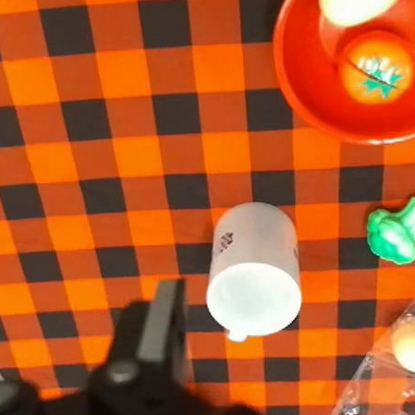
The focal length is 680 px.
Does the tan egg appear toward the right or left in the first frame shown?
Right
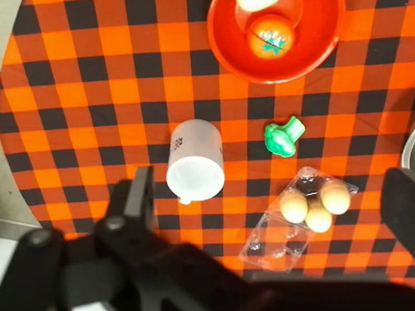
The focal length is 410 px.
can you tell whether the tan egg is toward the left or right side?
Right
